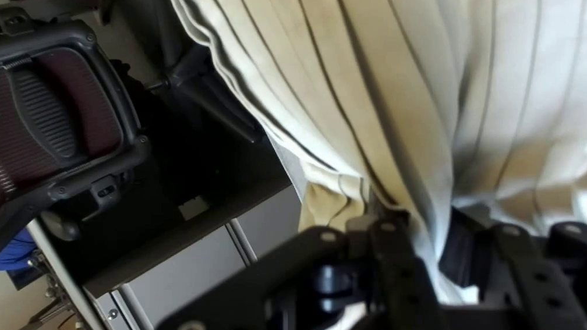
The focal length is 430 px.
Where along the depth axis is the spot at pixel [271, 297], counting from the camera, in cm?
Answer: Close to 9.6cm.
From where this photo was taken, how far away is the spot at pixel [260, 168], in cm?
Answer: 151.4cm or so.
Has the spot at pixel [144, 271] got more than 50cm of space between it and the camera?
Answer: yes
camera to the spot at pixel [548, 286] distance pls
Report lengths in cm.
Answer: It's 8.9cm away.
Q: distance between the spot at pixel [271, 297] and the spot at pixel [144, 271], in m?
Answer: Around 0.956m.
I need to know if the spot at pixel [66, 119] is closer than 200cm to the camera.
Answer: yes
